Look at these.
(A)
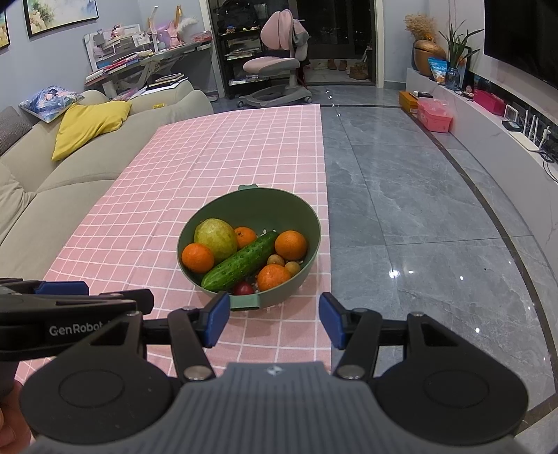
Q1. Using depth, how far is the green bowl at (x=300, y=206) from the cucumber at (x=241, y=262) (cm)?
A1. 11.9 cm

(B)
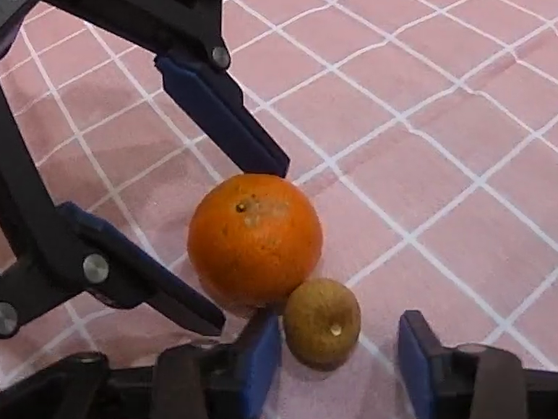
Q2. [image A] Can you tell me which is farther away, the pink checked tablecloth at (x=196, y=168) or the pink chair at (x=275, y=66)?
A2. the pink chair

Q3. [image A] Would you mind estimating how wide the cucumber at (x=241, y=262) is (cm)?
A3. 3.7 cm

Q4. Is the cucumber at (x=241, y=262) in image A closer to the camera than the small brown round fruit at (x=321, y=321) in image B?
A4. no

